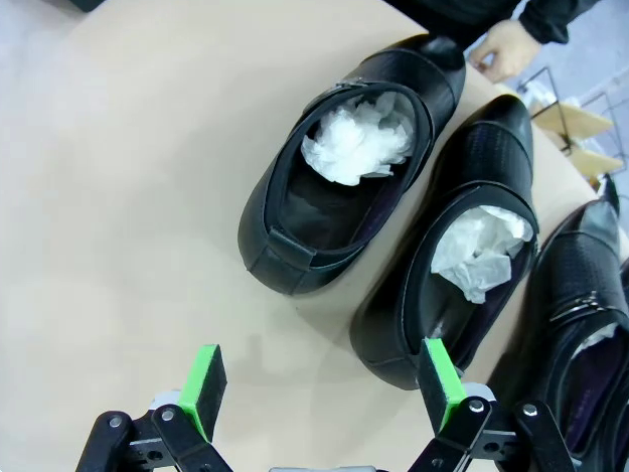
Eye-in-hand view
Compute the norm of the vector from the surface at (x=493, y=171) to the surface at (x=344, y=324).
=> About 15.2 centimetres apart.
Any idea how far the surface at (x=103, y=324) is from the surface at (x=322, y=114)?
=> Best guess: 21.1 centimetres.
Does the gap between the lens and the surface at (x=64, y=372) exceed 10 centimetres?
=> Yes
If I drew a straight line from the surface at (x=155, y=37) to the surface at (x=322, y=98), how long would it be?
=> It's about 19.7 centimetres.
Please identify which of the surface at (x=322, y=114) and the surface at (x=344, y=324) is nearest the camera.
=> Should be the surface at (x=322, y=114).
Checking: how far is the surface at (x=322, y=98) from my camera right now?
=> I'd estimate 20.3 centimetres.
